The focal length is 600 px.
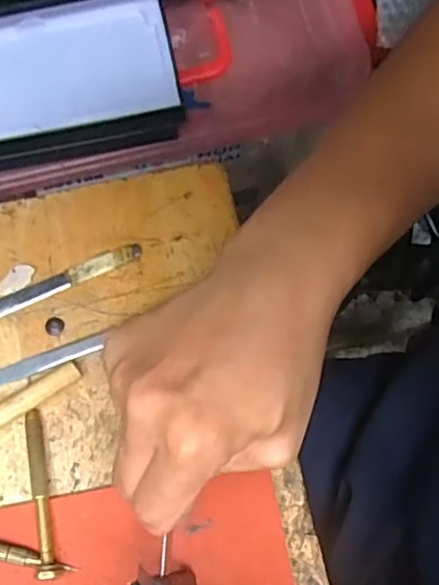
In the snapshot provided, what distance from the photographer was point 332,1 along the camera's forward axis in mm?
482

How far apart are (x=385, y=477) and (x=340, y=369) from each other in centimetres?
13.9

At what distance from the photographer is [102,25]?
0.431 metres

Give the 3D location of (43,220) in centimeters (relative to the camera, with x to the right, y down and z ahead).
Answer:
(-10.5, -3.9, 37.4)

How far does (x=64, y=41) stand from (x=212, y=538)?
325 millimetres

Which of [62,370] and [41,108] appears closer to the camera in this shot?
[62,370]

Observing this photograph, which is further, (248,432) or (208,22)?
(208,22)

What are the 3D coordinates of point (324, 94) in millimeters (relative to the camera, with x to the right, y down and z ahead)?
(71, -129, 455)

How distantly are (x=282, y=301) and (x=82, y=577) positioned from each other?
0.176 metres

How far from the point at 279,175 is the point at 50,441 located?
29.2cm

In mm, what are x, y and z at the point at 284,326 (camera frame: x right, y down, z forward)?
(27, 16, 255)

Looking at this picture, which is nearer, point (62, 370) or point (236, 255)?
point (236, 255)

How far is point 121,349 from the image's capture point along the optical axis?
0.266 meters

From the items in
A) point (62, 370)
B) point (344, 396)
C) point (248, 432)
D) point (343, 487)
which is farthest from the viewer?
point (344, 396)

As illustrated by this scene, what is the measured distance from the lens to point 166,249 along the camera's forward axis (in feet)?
1.212

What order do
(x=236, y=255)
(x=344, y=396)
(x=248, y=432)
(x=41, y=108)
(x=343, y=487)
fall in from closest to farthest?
(x=248, y=432)
(x=236, y=255)
(x=41, y=108)
(x=343, y=487)
(x=344, y=396)

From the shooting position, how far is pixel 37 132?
0.395 m

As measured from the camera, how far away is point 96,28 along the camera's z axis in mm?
430

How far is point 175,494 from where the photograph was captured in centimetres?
23.5

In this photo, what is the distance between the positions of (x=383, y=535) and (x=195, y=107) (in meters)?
0.340

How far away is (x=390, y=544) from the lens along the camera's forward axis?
43.8cm

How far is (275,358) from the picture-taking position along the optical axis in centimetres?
24.7

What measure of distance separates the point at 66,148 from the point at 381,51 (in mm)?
236
